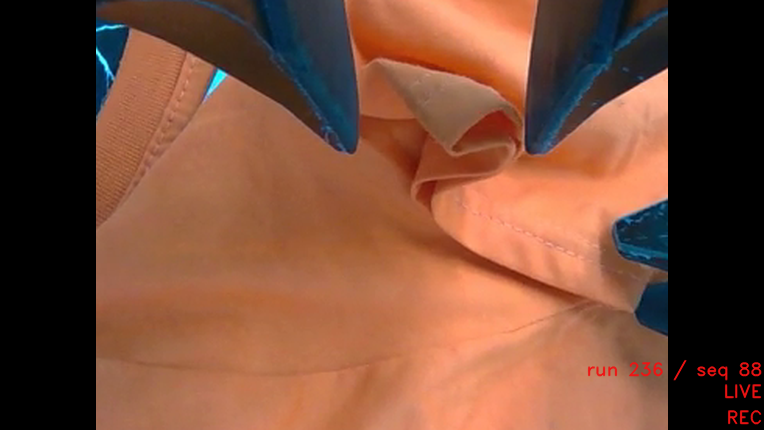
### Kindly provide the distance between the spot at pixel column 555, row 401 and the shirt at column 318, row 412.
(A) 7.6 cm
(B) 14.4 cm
(A) 7.6 cm

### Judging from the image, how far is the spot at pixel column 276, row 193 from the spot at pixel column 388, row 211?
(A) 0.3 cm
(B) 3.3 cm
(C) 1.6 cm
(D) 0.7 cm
(B) 3.3 cm

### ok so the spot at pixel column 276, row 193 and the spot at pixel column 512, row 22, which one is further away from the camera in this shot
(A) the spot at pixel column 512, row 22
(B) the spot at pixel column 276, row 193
(A) the spot at pixel column 512, row 22

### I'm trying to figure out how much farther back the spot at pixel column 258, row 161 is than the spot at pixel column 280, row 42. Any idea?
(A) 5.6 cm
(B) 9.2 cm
(B) 9.2 cm

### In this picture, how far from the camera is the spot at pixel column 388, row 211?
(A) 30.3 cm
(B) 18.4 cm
(B) 18.4 cm

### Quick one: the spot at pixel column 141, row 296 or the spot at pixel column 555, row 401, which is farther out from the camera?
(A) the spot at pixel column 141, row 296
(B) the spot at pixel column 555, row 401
(B) the spot at pixel column 555, row 401

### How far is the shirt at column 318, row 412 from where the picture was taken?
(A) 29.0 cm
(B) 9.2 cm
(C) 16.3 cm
(C) 16.3 cm

